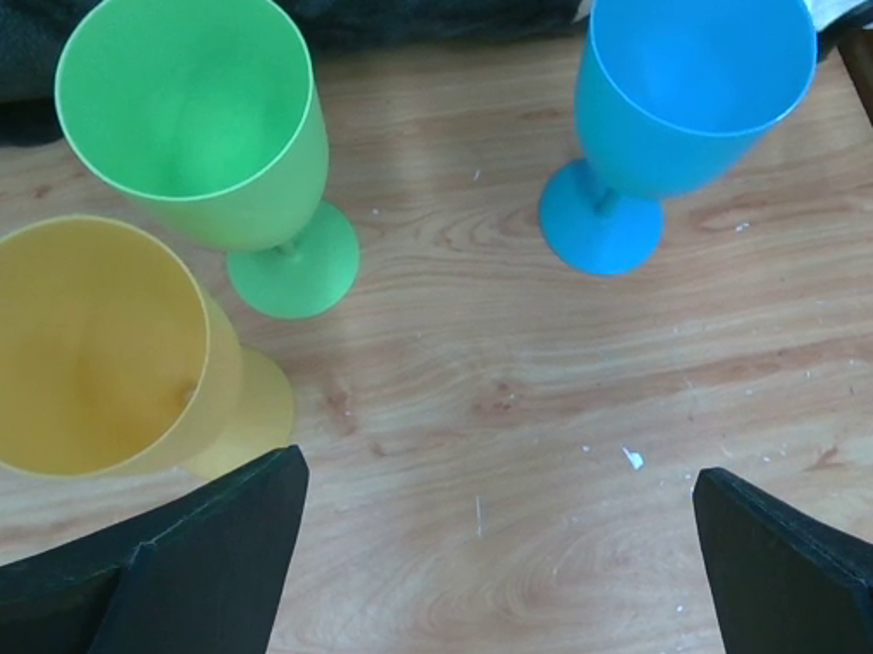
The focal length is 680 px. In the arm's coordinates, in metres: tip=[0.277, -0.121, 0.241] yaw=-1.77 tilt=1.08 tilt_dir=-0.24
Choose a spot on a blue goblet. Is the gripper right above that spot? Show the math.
Blue goblet: pixel (699, 61)
Spot straight below the gripper: (469, 508)
Gap right in the picture ≈ 0.093 m
Gap up in the picture ≈ 0.195 m
Picture right, in the arm's axes = (cos(yaw), sin(yaw)) = (cos(-1.77), sin(-1.77)) = (-0.198, -0.980)
Picture up, in the arm's axes = (-sin(yaw), cos(yaw)) = (0.980, -0.198)
Move = gap right · picture right + gap up · picture up = 0.093 · (-0.198, -0.980) + 0.195 · (0.980, -0.198) = (0.173, -0.130) m
Goal = tip + move = (0.277, -0.121) + (0.173, -0.130) = (0.450, -0.251) m
Length of the move = √(0.173² + (-0.130)²) = 0.216 m
Lined up (within 0.02 m)? 0.216 ≥ 0.02, so no
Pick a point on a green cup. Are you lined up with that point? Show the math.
Green cup: pixel (186, 98)
Spot straight below the gripper: (469, 508)
Gap right in the picture ≈ -0.127 m
Gap up in the picture ≈ 0.162 m
Picture right, in the arm's axes = (cos(yaw), sin(yaw)) = (cos(-1.77), sin(-1.77)) = (-0.198, -0.980)
Picture up, in the arm's axes = (-sin(yaw), cos(yaw)) = (0.980, -0.198)
Move = gap right · picture right + gap up · picture up = -0.127 · (-0.198, -0.980) + 0.162 · (0.980, -0.198) = (0.184, 0.092) m
Goal = tip + move = (0.277, -0.121) + (0.184, 0.092) = (0.461, -0.029) m
Length of the move = √(0.184² + 0.092²) = 0.206 m
Lined up (within 0.02 m)? 0.206 ≥ 0.02, so no
